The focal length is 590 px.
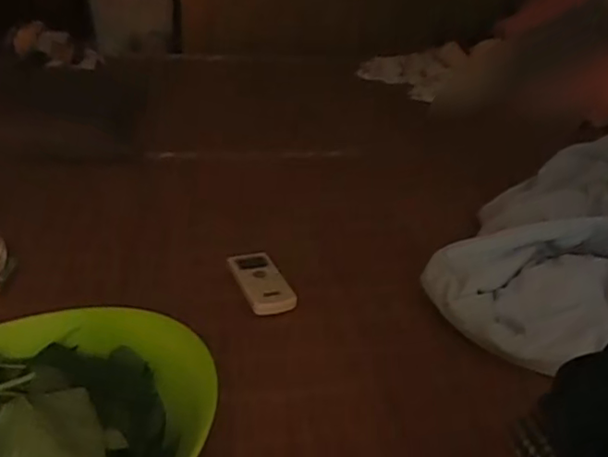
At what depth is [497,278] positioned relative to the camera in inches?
28.50

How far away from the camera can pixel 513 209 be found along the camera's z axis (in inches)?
35.80

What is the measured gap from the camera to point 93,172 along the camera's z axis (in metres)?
1.111

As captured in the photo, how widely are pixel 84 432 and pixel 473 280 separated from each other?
0.468 metres

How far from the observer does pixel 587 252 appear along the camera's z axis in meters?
0.769

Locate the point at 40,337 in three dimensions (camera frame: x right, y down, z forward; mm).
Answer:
(-242, 100, 542)

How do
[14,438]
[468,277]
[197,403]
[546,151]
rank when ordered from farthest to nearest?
1. [546,151]
2. [468,277]
3. [197,403]
4. [14,438]

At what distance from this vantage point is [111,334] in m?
0.546

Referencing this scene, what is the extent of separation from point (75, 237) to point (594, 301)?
950 millimetres

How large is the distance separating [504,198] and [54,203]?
84.0cm

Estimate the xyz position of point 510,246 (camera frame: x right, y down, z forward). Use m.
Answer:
(0.263, 0.023, 0.752)

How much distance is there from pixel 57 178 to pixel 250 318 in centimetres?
60.6

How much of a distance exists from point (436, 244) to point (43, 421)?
1.230m

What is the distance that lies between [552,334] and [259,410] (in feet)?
1.106

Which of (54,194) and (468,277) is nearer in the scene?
(468,277)

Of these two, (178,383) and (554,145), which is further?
(554,145)

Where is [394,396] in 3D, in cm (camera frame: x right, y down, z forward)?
(9.5, 17.7, 62.3)

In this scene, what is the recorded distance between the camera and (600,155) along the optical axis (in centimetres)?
113.6

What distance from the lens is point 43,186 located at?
3.734 feet

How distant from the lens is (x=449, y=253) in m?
0.744

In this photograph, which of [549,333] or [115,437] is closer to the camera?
[115,437]

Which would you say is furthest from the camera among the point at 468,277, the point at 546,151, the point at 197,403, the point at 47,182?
the point at 546,151

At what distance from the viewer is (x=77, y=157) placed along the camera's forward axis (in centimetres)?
121.4
